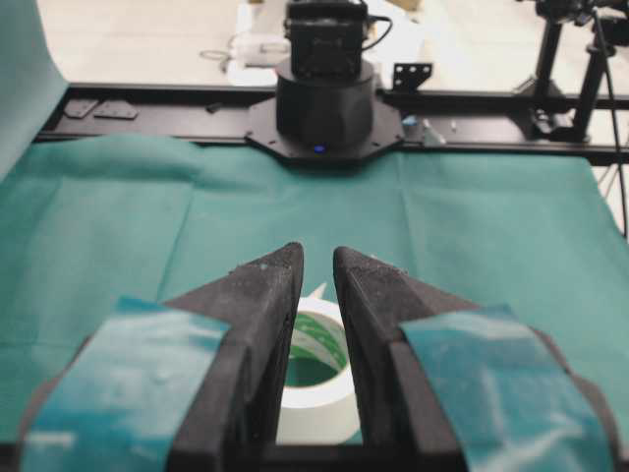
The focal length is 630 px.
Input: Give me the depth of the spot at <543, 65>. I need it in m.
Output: About 0.873 metres
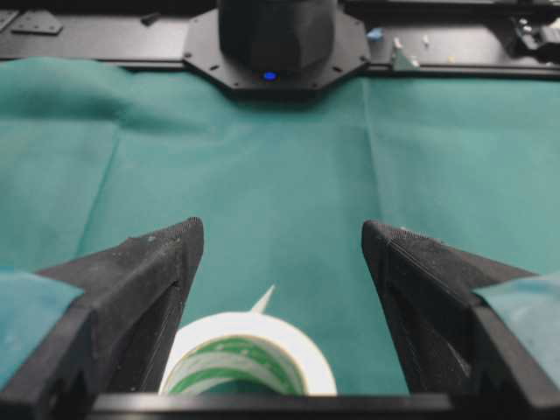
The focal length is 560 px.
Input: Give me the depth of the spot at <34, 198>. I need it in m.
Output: About 0.472 metres
